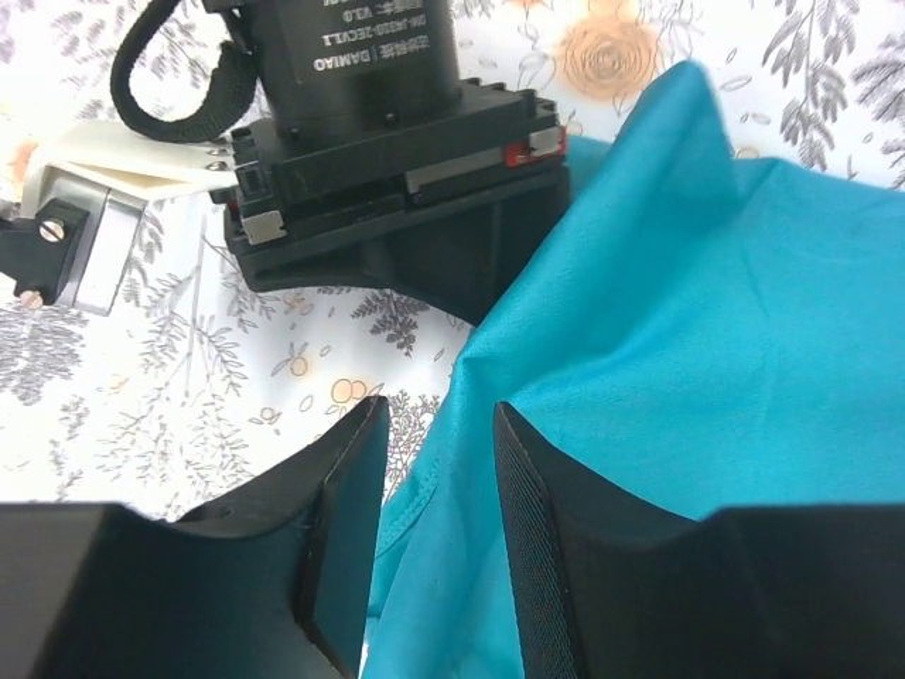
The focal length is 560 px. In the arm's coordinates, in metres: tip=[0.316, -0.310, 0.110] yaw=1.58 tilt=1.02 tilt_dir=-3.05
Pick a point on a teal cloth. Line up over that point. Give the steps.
Teal cloth: pixel (699, 335)
Where the gripper would land: (457, 414)
Offset right in the picture ≈ 0.088 m
Offset up in the picture ≈ 0.029 m
Picture right, in the arm's axes = (cos(yaw), sin(yaw)) = (cos(1.58), sin(1.58)) = (-0.009, 1.000)
Picture up, in the arm's axes = (-sin(yaw), cos(yaw)) = (-1.000, -0.009)
Move = offset right · picture right + offset up · picture up = 0.088 · (-0.009, 1.000) + 0.029 · (-1.000, -0.009) = (-0.030, 0.088) m
New position = tip + move = (0.316, -0.310) + (-0.030, 0.088) = (0.286, -0.222) m
Length of the move = √((-0.030)² + 0.088²) = 0.093 m
Lined up already (within 0.02 m)? 0.093 ≥ 0.02, so no
